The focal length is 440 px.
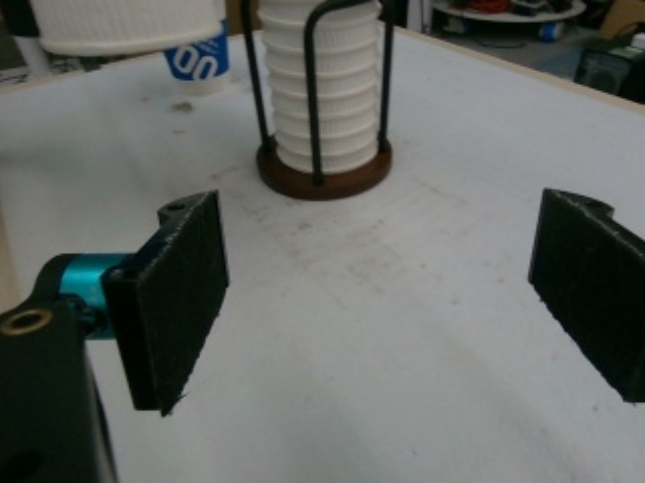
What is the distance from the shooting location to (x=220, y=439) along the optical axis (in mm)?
186

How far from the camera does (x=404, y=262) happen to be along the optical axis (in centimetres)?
26.0

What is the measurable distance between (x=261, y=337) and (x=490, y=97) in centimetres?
34.8

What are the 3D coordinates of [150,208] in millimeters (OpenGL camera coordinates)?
(-122, 24, -318)

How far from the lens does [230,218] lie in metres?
0.303

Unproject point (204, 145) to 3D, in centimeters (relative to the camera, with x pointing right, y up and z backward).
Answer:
(-10.1, 8.3, -38.3)

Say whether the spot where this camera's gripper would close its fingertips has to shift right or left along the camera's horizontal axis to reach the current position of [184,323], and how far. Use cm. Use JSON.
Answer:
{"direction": "left", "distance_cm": 4.1}

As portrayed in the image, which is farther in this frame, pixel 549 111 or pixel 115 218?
pixel 549 111

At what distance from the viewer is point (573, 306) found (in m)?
0.095

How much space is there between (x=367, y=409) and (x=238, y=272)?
0.114 meters

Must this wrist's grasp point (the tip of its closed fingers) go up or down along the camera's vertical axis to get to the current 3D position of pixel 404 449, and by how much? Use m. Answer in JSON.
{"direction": "down", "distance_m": 0.079}

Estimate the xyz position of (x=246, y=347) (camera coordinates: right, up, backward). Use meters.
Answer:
(-0.037, -0.053, -0.221)

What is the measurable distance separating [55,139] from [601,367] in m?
0.454

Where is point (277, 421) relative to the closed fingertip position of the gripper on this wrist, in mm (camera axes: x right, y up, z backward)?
(-34, -72, -79)

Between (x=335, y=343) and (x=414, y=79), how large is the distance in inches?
14.15

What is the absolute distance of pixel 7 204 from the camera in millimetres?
331

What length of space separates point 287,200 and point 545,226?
0.225 m

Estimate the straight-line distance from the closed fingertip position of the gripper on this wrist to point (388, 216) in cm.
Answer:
18.7

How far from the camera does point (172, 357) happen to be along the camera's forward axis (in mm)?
81

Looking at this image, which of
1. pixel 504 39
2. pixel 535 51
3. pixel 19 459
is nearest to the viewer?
pixel 19 459

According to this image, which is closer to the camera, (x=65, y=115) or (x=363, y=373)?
(x=363, y=373)

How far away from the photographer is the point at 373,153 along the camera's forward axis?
13.12 inches

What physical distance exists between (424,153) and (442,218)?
0.283 ft

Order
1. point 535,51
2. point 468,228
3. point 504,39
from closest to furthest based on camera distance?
1. point 468,228
2. point 535,51
3. point 504,39

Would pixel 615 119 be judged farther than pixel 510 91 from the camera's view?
No

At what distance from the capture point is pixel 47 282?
8.3 cm

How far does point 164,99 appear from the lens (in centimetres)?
46.5
